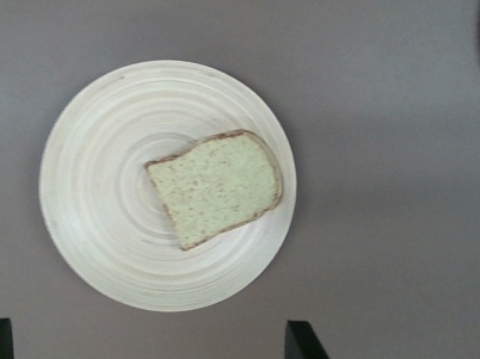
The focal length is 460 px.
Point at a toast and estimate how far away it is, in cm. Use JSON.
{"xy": [216, 187], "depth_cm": 54.6}
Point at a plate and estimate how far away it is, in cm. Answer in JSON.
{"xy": [103, 191], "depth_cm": 57.0}
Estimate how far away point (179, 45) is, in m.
0.565
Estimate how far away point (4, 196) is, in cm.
59.2
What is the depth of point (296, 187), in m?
0.584
